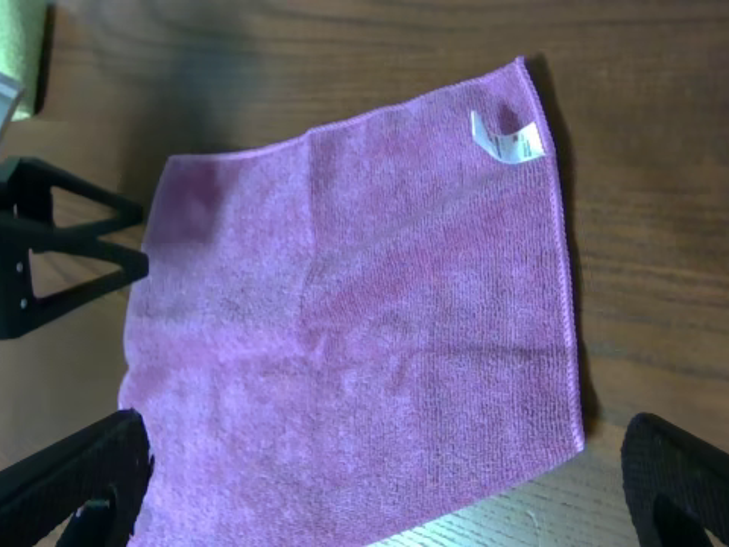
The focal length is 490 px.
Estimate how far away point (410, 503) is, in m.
0.226
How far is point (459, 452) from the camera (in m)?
0.219
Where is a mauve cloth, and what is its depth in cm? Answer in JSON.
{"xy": [351, 388], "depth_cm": 25.6}
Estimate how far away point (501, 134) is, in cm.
23.5
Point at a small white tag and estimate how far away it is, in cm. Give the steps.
Pixel: (514, 149)
Opposite edges: (473, 134), (543, 148)
Size in the image = √((543 − 473)² + (148 − 134)²) = 71 px
Actual size ≈ 3.4 cm
Distance = focal length × actual size ÷ size in the image = 490 × 3.4 ÷ 71 = 23.5 cm
